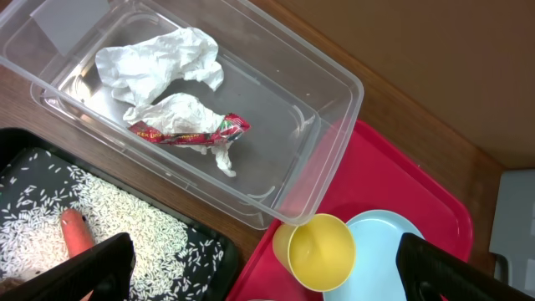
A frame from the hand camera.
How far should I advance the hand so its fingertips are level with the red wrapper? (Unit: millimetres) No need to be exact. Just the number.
214
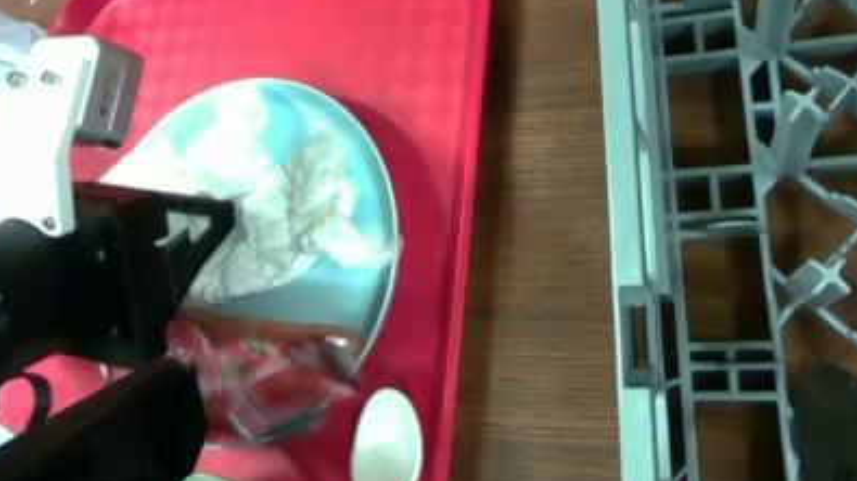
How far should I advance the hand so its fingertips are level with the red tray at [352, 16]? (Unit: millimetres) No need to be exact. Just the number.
314
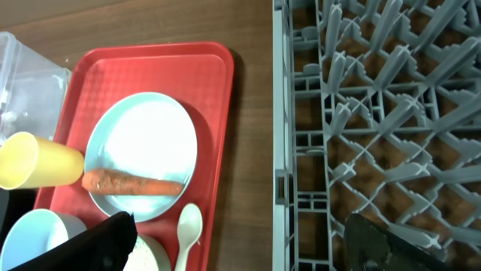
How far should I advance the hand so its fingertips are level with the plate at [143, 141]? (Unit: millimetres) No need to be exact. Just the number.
256
